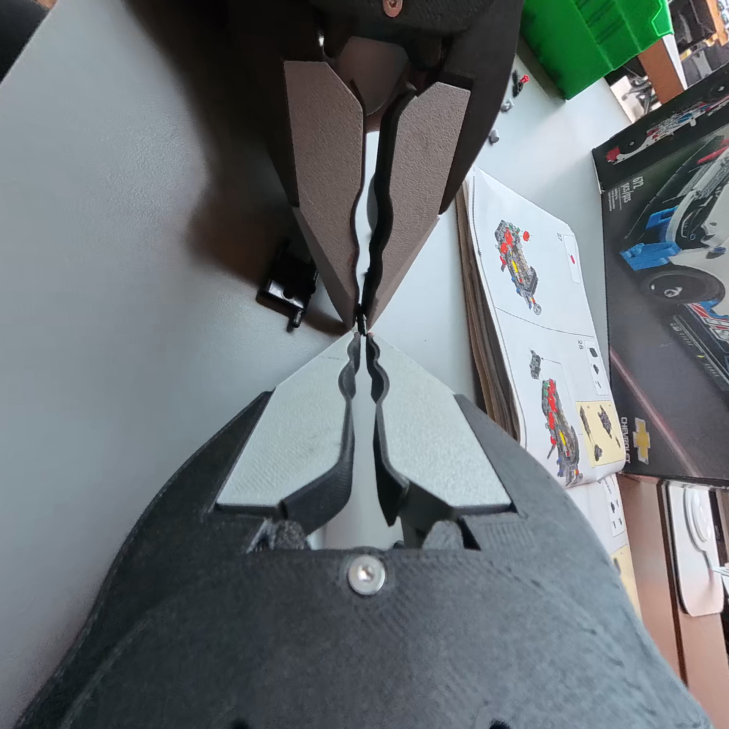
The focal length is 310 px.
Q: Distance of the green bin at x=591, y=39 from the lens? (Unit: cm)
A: About 35.4 centimetres
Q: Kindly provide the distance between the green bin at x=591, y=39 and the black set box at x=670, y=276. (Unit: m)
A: About 0.290 metres
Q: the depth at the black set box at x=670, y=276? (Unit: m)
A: About 0.331 metres
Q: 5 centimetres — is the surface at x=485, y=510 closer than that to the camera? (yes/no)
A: No
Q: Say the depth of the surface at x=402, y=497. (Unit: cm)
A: About 6.9 centimetres
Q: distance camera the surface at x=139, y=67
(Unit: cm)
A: About 13.1 centimetres
